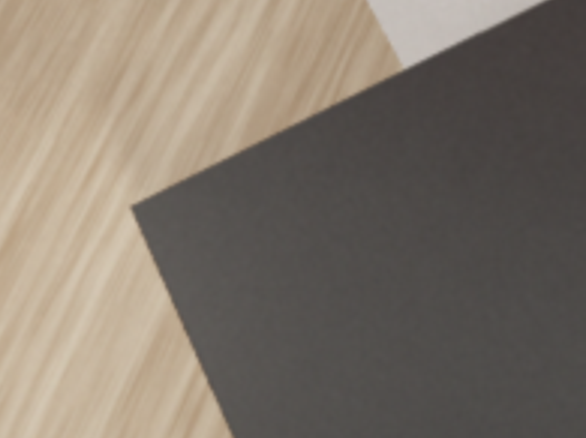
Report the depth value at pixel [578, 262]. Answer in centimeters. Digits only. 20.4
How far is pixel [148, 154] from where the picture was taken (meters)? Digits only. 0.312
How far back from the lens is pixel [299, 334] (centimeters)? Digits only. 21.2
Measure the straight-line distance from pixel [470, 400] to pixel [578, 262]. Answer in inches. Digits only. 1.5
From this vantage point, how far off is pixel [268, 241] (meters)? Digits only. 0.221
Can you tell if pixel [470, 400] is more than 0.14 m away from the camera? Yep.
